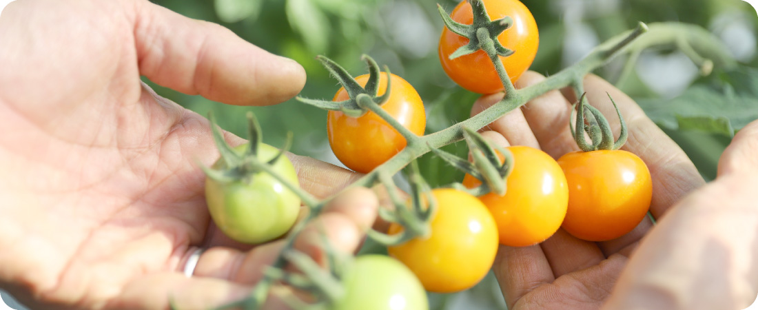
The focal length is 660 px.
How much greater is the camera distance to the green stem near (507, 106) than to the orange tomato near (452, 244) in millimeters? Just the number.
Answer:
38
Estimate depth: the green unripe tomato near (254, 201). (Unit: millimeters) Just the number.
Answer:
156
What's the distance from my viewpoint to the green sepal near (353, 88) in millimeters? Just the number.
Answer:
179
distance the orange tomato near (452, 244) and the green stem near (507, 106)
(Unit: millimeters) Just the number.
Answer:
55
